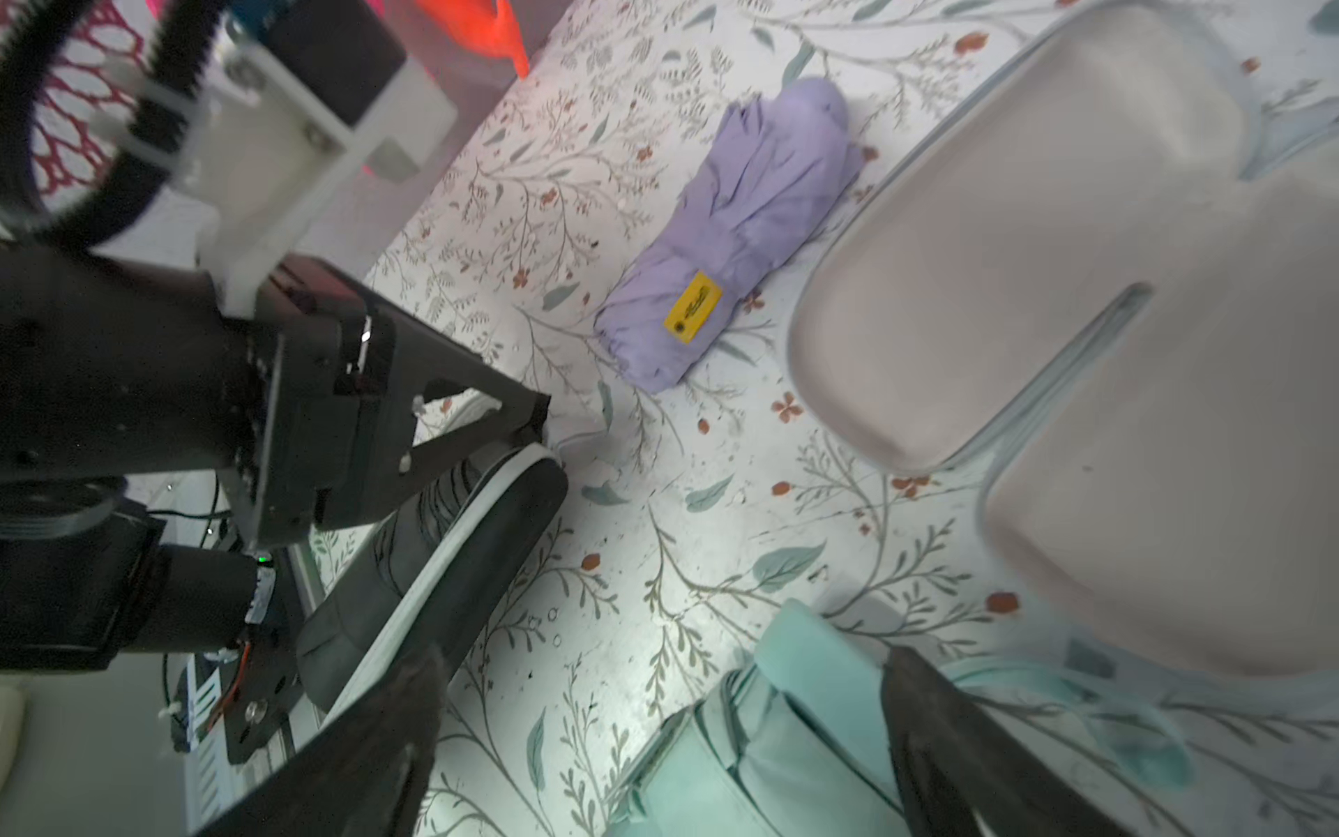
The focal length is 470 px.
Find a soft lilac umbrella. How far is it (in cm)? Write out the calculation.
Position in the image: (774, 176)
Edges: (619, 367), (835, 86)
Span in the image = √((835 − 619)² + (367 − 86)²) = 354 px
Physical span ≈ 16.6 cm
Distance from the camera = focal length × physical span / span in the image = 470 × 16.6 / 354 = 22.0 cm
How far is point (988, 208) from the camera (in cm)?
18.2
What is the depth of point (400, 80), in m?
0.131
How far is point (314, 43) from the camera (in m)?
0.117
